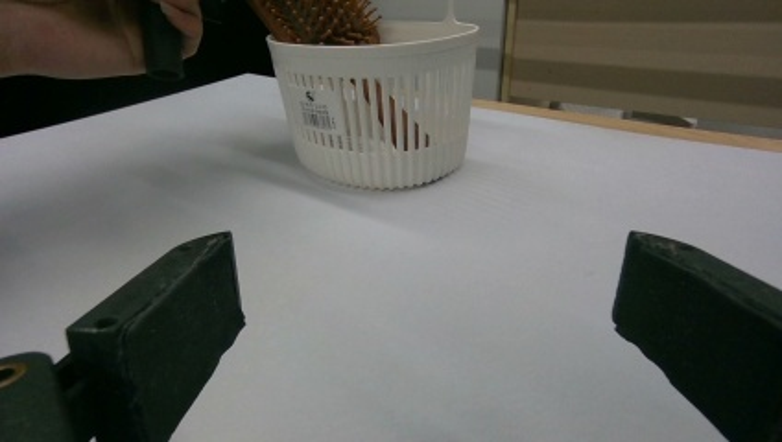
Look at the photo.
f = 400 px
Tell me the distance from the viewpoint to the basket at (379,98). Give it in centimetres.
approx. 26cm
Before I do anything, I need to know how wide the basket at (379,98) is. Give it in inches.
approx. 4in
